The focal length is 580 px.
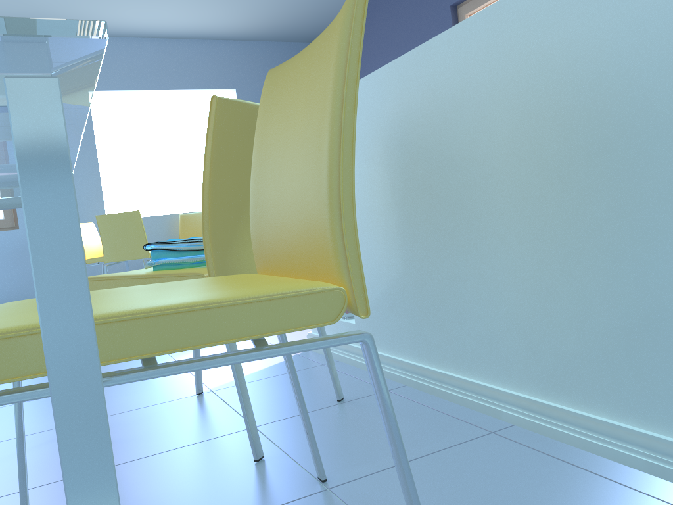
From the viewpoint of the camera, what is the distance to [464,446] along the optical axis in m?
1.07

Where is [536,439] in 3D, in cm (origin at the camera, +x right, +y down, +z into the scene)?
(37, 34, 107)

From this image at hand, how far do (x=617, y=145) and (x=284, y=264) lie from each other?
530mm

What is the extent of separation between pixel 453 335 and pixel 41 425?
43.3 inches

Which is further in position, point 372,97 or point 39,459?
point 372,97

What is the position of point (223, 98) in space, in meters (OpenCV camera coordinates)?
(-0.21, -0.29, 1.10)

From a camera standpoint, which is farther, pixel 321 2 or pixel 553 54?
pixel 321 2

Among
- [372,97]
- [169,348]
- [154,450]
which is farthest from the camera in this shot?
[372,97]

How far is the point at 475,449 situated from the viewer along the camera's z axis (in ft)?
3.46

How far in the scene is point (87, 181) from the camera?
222 inches

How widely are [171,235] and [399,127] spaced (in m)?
4.94

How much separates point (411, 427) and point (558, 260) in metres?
0.46

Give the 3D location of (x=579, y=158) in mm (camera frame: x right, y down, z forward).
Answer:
(393, -151, 942)

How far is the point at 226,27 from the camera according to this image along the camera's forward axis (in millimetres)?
5849

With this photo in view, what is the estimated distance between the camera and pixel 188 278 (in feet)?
3.77

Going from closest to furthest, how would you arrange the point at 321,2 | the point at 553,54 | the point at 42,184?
the point at 42,184 → the point at 553,54 → the point at 321,2

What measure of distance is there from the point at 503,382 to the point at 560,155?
47 centimetres

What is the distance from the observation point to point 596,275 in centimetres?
94

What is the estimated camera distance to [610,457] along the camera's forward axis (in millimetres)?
950

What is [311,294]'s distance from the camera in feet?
2.01

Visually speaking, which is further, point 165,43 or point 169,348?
point 165,43

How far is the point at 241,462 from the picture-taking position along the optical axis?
1.12 m

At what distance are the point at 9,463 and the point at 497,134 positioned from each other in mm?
1237
